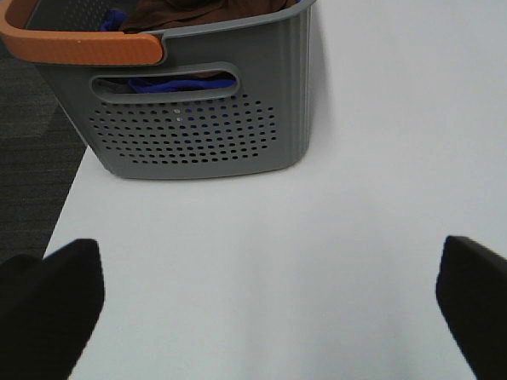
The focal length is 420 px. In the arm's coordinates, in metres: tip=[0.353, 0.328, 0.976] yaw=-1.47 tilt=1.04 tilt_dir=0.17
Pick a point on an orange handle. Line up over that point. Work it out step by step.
Orange handle: at (77, 43)
Going straight down, the gripper lands: below the image
Gap right in the image ≈ -0.144 m
Gap up in the image ≈ 0.202 m
Image right, in the arm's axes = (cos(yaw), sin(yaw)) = (cos(-1.47), sin(-1.47)) = (0.101, -0.995)
Image up, in the arm's axes = (-sin(yaw), cos(yaw)) = (0.995, 0.101)
Move = gap right · image right + gap up · image up = -0.144 · (0.101, -0.995) + 0.202 · (0.995, 0.101) = (0.186, 0.164) m
New position = tip + move = (0.353, 0.328) + (0.186, 0.164) = (0.539, 0.492) m
Distance to move = √(0.186² + 0.164²) = 0.248 m
Lined up before the move (within 0.02 m)? 0.248 ≥ 0.02, so no
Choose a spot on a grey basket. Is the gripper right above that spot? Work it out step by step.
Grey basket: at (200, 134)
Going straight down, the gripper lands: below the image
Gap right in the image ≈ -0.081 m
Gap up in the image ≈ 0.208 m
Image right, in the arm's axes = (cos(yaw), sin(yaw)) = (cos(-1.47), sin(-1.47)) = (0.101, -0.995)
Image up, in the arm's axes = (-sin(yaw), cos(yaw)) = (0.995, 0.101)
Move = gap right · image right + gap up · image up = -0.081 · (0.101, -0.995) + 0.208 · (0.995, 0.101) = (0.199, 0.102) m
New position = tip + move = (0.353, 0.328) + (0.199, 0.102) = (0.552, 0.430) m
Distance to move = √(0.199² + 0.102²) = 0.224 m
Lined up (within 0.02 m)? 0.224 ≥ 0.02, so no
